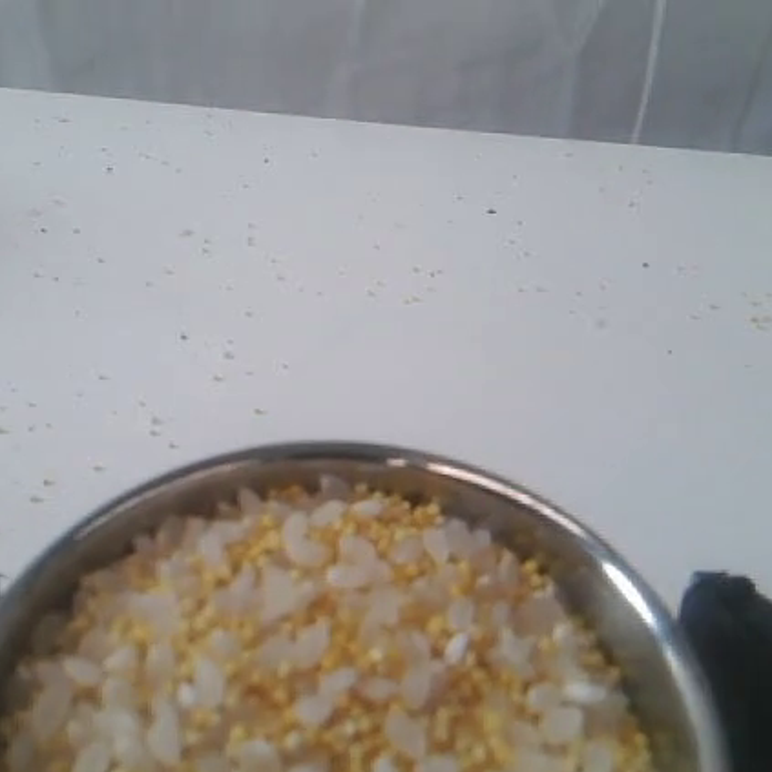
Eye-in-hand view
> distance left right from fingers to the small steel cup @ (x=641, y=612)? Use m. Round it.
About 0.03 m right.
